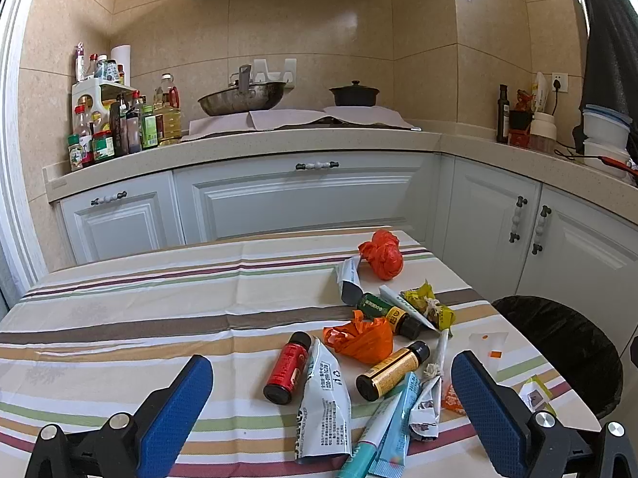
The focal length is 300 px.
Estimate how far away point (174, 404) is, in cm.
7.9
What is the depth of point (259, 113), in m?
0.799
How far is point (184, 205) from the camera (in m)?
0.727
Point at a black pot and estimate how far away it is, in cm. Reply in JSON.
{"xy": [347, 96], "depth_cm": 94.7}
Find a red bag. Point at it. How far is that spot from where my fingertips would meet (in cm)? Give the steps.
Where the fingertips would meet: at (330, 353), depth ≈ 13.1 cm
Red bag: at (381, 253), depth ≈ 36.7 cm
Forward = object depth - fingertip depth = 36.7 - 13.1 = 23.6 cm
Right of the fingertips ≈ 6.4 cm
Down from the fingertips ≈ -6.3 cm
Total distance = sqrt(forward^2 + right^2 + down^2) = sqrt(23.6^2 + 6.4^2 + (-6.3)^2) = 25.3 cm
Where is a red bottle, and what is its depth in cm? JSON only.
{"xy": [290, 364], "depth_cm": 22.9}
